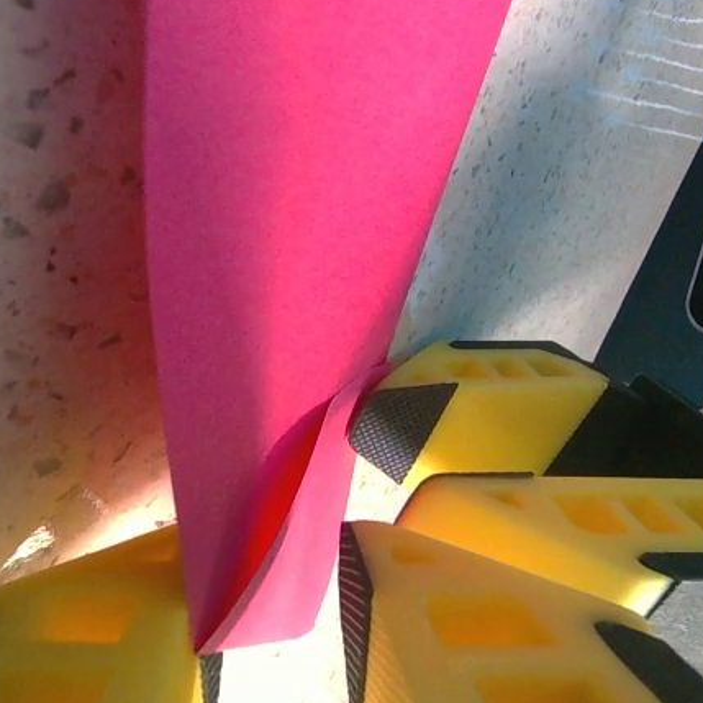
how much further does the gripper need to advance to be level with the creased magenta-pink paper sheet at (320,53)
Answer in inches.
0.7 in

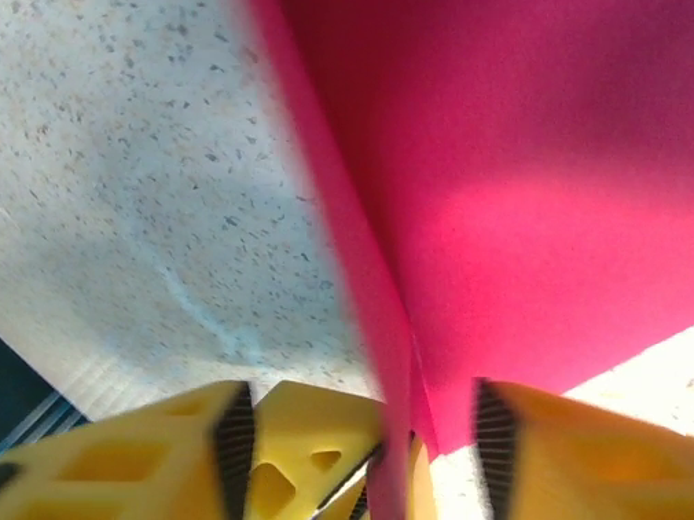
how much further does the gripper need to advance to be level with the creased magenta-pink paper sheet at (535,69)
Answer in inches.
1.1 in

